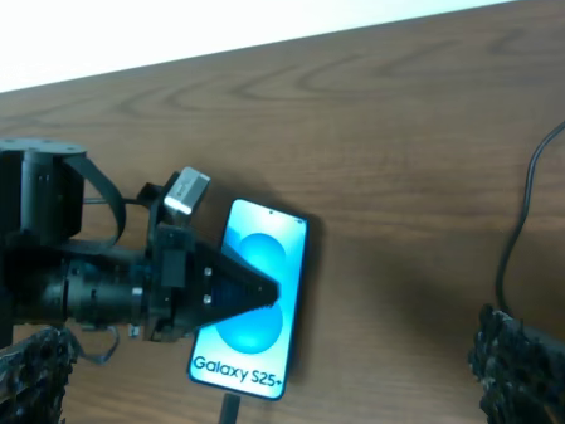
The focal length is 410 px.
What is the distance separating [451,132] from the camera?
454mm

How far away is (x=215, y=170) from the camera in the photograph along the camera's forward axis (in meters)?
0.505

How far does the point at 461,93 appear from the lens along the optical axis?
0.481m

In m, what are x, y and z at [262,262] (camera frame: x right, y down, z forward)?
(-0.017, 0.042, 0.342)

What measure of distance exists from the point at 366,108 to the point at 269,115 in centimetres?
12.4

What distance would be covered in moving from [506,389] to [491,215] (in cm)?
34.7

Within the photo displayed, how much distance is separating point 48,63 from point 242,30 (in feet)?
1.209

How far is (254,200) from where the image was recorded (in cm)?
46.5

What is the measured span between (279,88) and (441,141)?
0.745ft

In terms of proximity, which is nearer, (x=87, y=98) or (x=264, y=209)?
(x=264, y=209)

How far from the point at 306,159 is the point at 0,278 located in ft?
1.091

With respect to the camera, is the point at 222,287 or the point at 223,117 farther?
the point at 223,117

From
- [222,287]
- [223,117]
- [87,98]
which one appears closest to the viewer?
[222,287]

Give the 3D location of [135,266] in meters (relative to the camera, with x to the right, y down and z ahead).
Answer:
(-0.103, 0.038, 0.280)

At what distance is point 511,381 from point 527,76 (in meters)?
0.495

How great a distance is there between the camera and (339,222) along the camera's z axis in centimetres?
42.4

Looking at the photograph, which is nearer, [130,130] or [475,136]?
[475,136]

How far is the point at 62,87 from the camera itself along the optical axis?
711 millimetres

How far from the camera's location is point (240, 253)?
1.113ft

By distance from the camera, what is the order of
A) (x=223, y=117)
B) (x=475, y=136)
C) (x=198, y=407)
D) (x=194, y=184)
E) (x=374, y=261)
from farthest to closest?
1. (x=223, y=117)
2. (x=475, y=136)
3. (x=374, y=261)
4. (x=198, y=407)
5. (x=194, y=184)

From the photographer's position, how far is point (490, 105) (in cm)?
46.2

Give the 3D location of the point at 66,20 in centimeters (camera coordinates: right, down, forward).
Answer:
(-34.5, -30.5, 62.3)

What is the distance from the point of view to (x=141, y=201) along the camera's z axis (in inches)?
13.25
